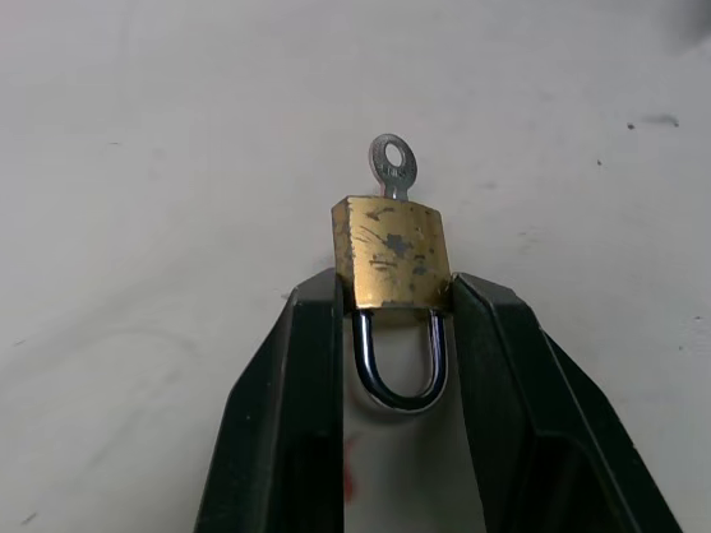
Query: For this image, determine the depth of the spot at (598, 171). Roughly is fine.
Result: 15 cm
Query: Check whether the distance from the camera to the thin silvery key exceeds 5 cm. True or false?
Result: True
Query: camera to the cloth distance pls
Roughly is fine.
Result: Cloth not found
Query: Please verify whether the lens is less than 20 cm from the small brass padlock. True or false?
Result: True
